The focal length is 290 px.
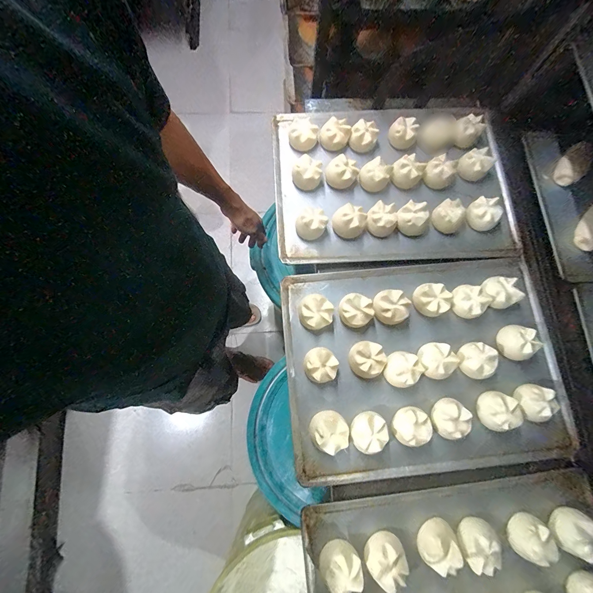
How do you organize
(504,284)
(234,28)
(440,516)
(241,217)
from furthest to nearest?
(234,28) > (241,217) > (504,284) > (440,516)

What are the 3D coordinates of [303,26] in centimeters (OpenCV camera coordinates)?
(1.6, -59.3, 64.6)

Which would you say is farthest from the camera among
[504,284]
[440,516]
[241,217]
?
[241,217]

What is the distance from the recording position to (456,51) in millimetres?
617

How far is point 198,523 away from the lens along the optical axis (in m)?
1.094

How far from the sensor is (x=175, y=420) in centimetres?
119.8

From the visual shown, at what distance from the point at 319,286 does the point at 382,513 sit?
365 mm

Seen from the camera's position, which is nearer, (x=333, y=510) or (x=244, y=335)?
(x=333, y=510)

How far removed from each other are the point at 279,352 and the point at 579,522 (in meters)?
0.981

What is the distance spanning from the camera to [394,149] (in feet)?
1.909

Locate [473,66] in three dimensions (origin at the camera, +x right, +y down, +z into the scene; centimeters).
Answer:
(37.2, -48.2, 61.7)

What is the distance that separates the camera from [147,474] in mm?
1130

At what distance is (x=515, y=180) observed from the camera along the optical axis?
609 mm

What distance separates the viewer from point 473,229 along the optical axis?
55.1cm

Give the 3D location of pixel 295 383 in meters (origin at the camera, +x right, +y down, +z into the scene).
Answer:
(-0.002, 0.143, 0.484)

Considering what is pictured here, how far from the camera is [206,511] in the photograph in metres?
1.114

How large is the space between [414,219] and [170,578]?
1.350 meters

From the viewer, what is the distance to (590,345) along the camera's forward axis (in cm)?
51.9

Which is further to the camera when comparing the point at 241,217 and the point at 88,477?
the point at 88,477

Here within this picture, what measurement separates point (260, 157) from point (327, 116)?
1.302 metres

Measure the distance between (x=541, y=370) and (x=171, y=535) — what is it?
127.6 cm

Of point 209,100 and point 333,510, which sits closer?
point 333,510

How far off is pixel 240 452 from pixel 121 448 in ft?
1.519
